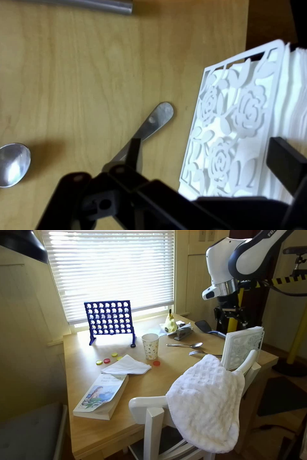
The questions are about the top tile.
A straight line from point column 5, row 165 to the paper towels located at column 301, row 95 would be 29.2 centimetres long.
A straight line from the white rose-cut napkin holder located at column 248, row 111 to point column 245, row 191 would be 6.3 centimetres long.
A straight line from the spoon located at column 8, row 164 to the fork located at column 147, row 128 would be 16.0 centimetres long.
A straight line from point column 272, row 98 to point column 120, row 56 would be 19.1 centimetres long.
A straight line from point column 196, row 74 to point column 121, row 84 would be 9.9 centimetres long.
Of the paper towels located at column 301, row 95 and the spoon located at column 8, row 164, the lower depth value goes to the paper towels.
